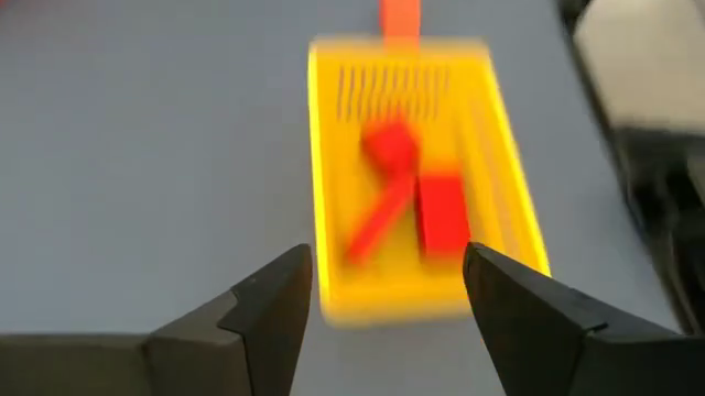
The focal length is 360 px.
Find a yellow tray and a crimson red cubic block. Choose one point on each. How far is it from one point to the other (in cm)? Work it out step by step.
Yellow tray: at (430, 80), depth ≈ 23.2 cm
Crimson red cubic block: at (442, 210), depth ≈ 22.7 cm
Offset across the image ≈ 8.5 cm
Depth offset = 23.2 - 22.7 = 0.5 cm
Straight-line distance = sqrt(offset across the image^2 + depth offset^2) = sqrt(8.5^2 + 0.5^2) = 8.5 cm
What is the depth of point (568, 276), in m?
0.239
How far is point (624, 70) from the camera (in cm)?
32.3
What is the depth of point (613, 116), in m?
0.298
